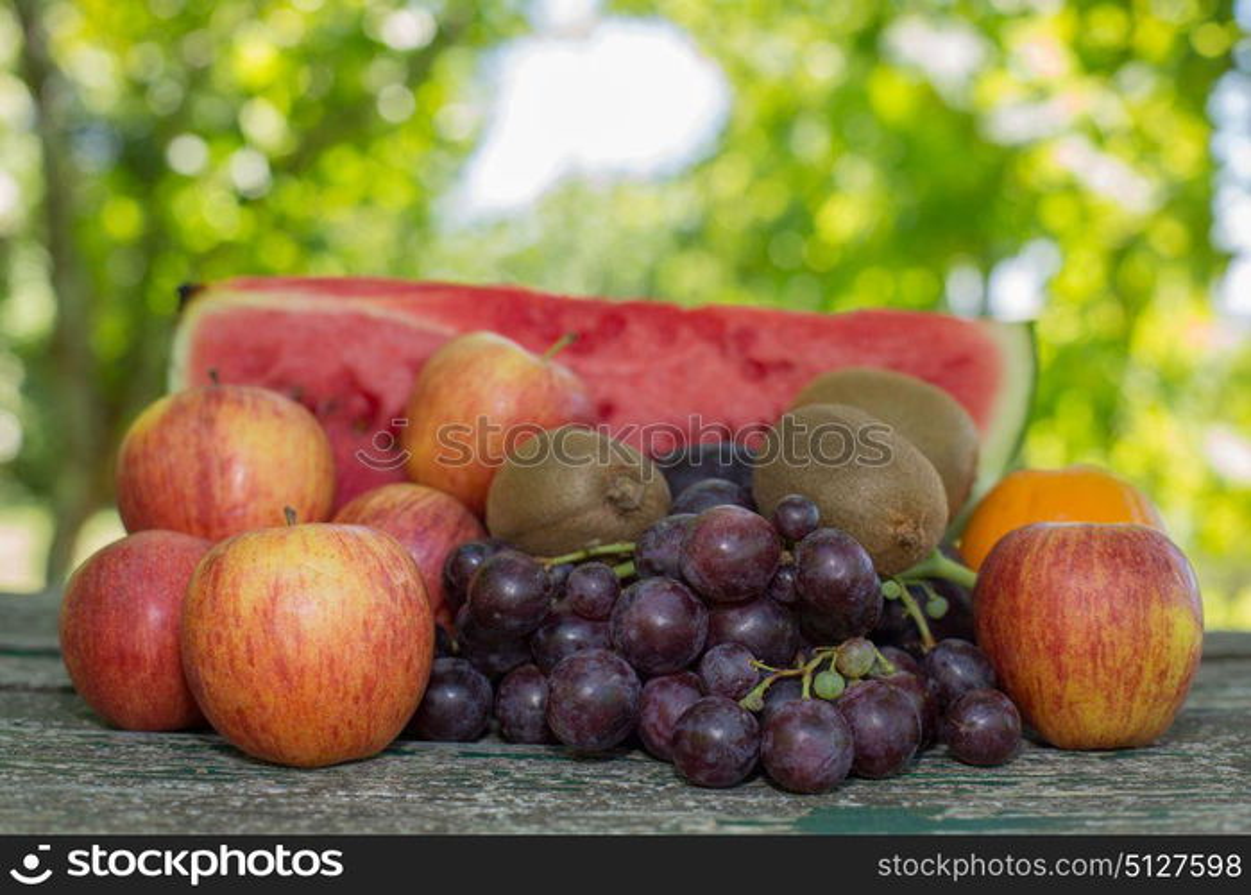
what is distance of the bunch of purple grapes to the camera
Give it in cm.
Somewhere near 48 cm.
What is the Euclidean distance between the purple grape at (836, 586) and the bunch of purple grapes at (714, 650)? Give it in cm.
Approximately 4 cm.
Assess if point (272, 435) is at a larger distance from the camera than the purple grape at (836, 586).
yes
